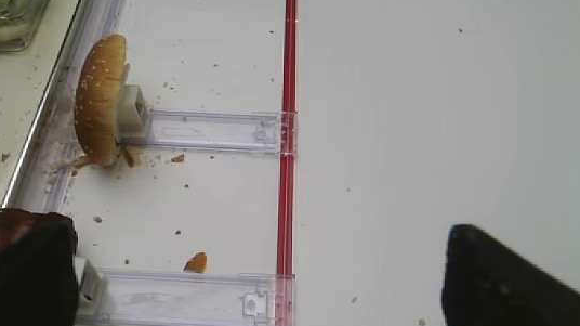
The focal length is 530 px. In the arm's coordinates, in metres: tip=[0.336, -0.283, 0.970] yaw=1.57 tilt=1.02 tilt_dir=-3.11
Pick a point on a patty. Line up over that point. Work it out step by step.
Patty: at (2, 230)
Going straight down, the gripper lands: below the picture
Offset right in the picture ≈ -0.148 m
Offset up in the picture ≈ 0.080 m
Picture right, in the arm's axes = (cos(yaw), sin(yaw)) = (cos(1.57), sin(1.57)) = (0.001, 1.000)
Picture up, in the arm's axes = (-sin(yaw), cos(yaw)) = (-1.000, 0.001)
Move = offset right × picture right + offset up × picture up = -0.148 × (0.001, 1.000) + 0.080 × (-1.000, 0.001) = (-0.080, -0.148) m
Goal = tip + move = (0.336, -0.283) + (-0.080, -0.148) = (0.256, -0.431) m
Length of the move = √((-0.080)² + (-0.148)²) = 0.168 m
Lined up to begin with (within 0.02 m)? 0.168 ≥ 0.02, so no
